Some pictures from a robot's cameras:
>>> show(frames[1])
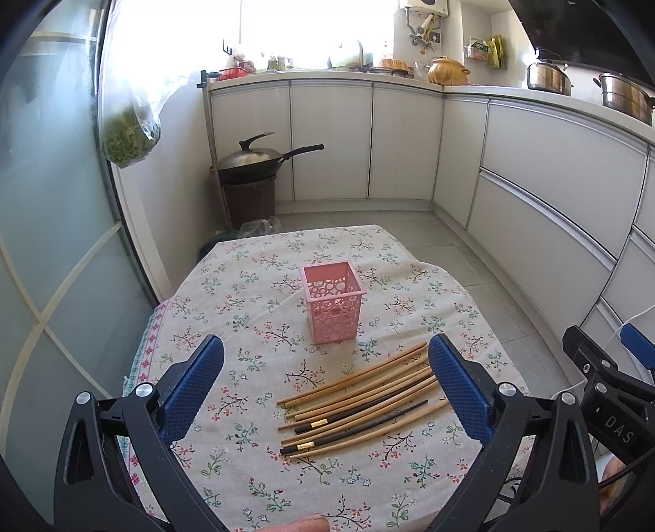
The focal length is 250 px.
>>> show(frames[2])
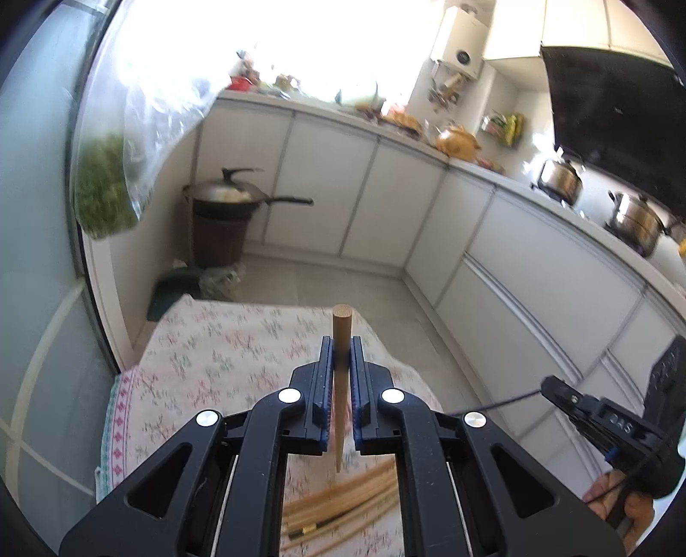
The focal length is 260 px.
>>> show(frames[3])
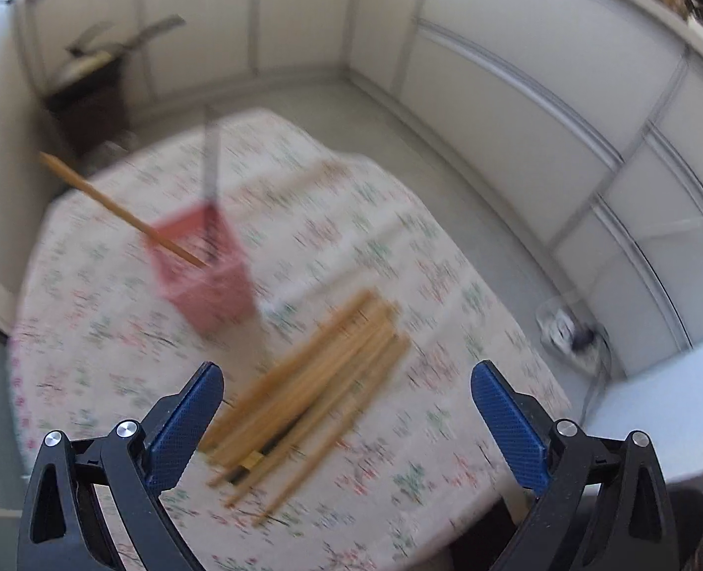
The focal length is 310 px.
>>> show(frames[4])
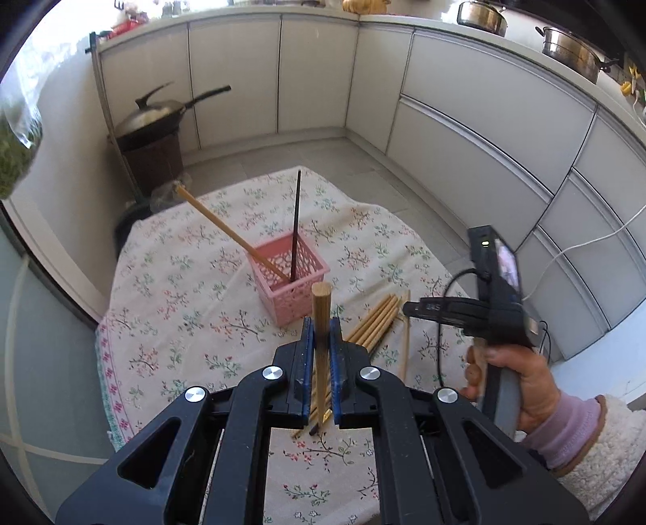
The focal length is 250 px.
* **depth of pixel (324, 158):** 119 cm
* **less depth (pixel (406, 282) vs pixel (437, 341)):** pixel (437, 341)
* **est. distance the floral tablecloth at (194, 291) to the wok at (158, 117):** 69 cm
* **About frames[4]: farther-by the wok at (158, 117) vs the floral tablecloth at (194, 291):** 24 cm
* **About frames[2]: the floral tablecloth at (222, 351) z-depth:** 46 cm
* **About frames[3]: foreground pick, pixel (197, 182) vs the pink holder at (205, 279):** the pink holder at (205, 279)
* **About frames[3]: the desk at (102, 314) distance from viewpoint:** 26 cm
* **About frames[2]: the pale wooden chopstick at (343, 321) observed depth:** 11 cm
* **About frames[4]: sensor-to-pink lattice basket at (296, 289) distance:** 29 cm
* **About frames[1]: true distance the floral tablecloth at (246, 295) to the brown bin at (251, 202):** 68 cm
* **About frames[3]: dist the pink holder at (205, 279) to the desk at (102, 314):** 19 cm
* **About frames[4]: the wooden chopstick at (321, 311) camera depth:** 11 cm
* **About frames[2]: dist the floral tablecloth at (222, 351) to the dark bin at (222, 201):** 57 cm
